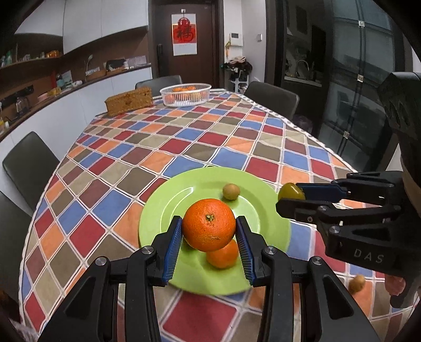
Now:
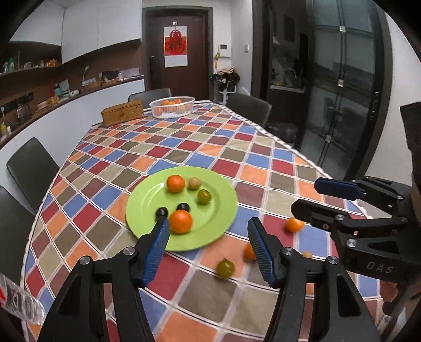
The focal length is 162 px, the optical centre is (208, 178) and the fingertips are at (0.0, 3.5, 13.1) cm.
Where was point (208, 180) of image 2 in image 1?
[248, 186]
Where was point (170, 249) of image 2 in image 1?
[207, 292]
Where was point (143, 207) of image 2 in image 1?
[162, 225]
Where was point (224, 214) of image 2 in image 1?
[277, 235]
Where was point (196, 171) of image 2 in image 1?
[228, 173]
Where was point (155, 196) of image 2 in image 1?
[179, 209]
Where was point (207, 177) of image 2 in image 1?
[245, 182]
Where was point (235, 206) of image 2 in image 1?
[288, 223]
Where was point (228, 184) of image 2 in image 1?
[273, 191]
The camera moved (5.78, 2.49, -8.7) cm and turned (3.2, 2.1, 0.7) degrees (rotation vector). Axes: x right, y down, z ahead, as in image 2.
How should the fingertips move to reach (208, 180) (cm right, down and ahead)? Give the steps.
Match in image 1: (248, 186)
Lens distortion: small
Corrected for the turn = (248, 186) rotated by (-3.2, -2.1, -0.7) degrees = (242, 195)
Disparity in x = 242 - 208 = 34 px
Pixels from centre = 242 - 208 = 34 px
Depth = (focal length * move right - pixels from centre * move ahead) / disparity = (162 * 5.78 - 34 * (-8.7)) / 34 = (936.36 - (-295.8)) / 34 = 1232.16 / 34 = 36.2 cm
Right of the camera = (x - centre x) * depth / focal length = (208 - 208) * 36.2 / 162 = 0.0 cm
Down from the camera = (y - centre y) * depth / focal length = (180 - 178) * 36.2 / 162 = 0.4 cm
Offset = (right, down, depth) - fingertips = (0.0, 0.4, 36.2) - (0.0, 3.5, 13.1) = (0.0, -3.1, 23.1) cm
Would the fingertips close on that exact spot? no
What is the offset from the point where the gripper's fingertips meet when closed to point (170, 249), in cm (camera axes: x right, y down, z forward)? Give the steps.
Match in image 1: (207, 292)
Lens distortion: too large to triangulate
Depth ≈ 22.4 cm
Right of the camera ≈ -5.8 cm
Down from the camera ≈ 10.7 cm
Offset = (right, down, depth) - fingertips = (-5.8, 10.7, 22.4) - (0.0, 3.5, 13.1) = (-5.8, 7.2, 9.3) cm
Would the fingertips close on that exact spot? no
